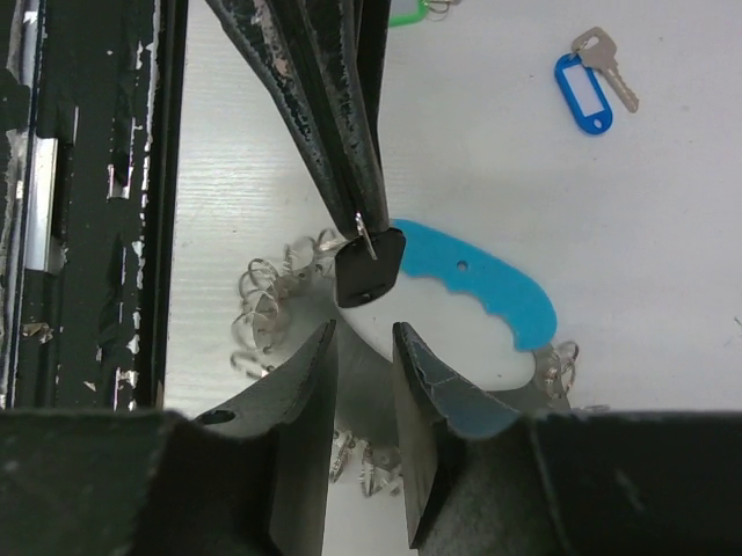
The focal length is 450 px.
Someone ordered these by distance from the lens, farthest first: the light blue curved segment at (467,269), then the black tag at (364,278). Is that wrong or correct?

correct

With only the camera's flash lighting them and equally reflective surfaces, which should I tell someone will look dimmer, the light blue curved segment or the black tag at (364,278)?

the light blue curved segment

